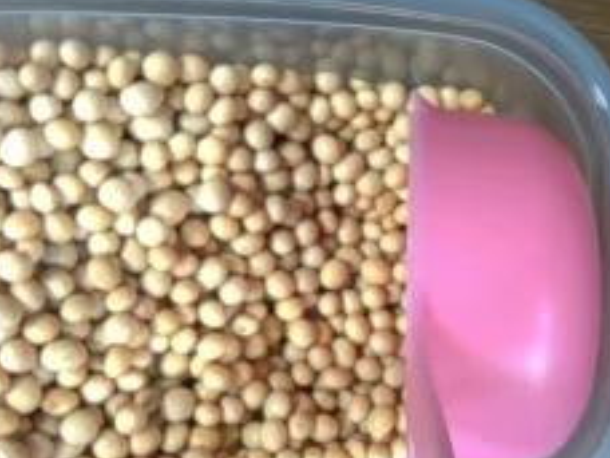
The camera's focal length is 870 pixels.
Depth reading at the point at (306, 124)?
7.9 inches
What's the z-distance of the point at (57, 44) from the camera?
7.0 inches
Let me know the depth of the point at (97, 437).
7.4 inches
